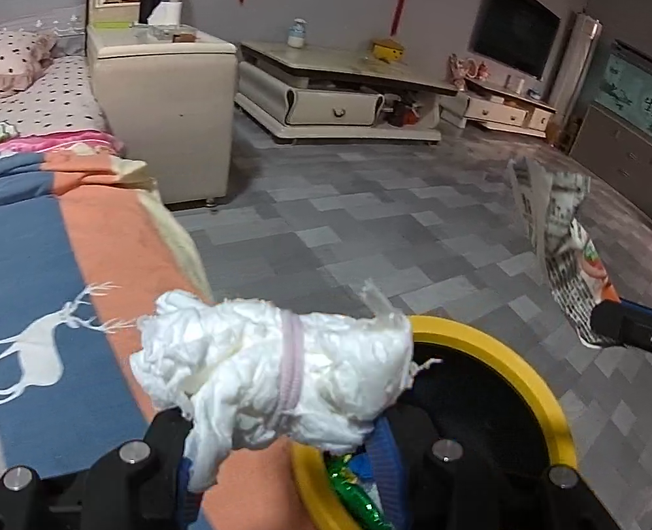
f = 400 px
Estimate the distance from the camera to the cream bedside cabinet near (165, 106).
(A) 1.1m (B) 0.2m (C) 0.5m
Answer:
A
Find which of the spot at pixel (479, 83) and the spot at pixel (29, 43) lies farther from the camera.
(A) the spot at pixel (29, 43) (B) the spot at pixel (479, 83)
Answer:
B
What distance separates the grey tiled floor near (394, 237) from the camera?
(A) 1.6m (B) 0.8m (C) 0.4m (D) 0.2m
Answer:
A
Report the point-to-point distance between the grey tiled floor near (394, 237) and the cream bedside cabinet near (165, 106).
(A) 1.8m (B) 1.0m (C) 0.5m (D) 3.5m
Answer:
B
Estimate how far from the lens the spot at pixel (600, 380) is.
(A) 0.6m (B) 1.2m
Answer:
B
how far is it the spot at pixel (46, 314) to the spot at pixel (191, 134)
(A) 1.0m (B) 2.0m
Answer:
A
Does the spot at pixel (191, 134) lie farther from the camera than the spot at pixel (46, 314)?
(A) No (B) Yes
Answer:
B
